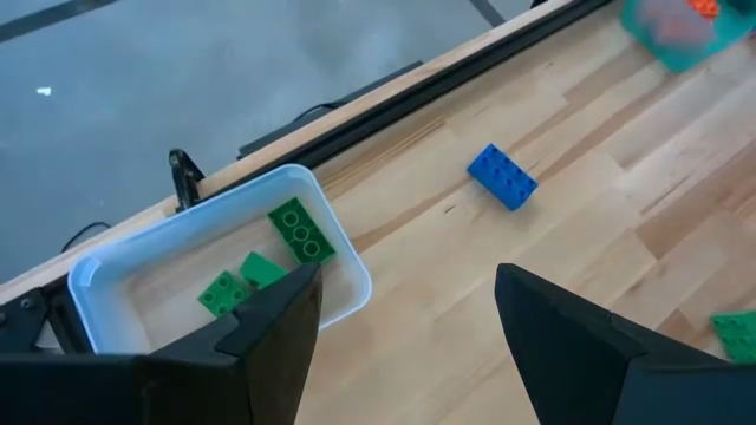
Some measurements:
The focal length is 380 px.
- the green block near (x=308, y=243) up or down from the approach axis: down
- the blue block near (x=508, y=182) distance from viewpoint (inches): 15.0
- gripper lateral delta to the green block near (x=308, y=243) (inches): 2.9 left
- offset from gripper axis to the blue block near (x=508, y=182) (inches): 4.6 right / 1.7 down
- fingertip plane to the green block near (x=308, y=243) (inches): 8.4
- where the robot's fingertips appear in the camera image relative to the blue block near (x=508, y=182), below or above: below
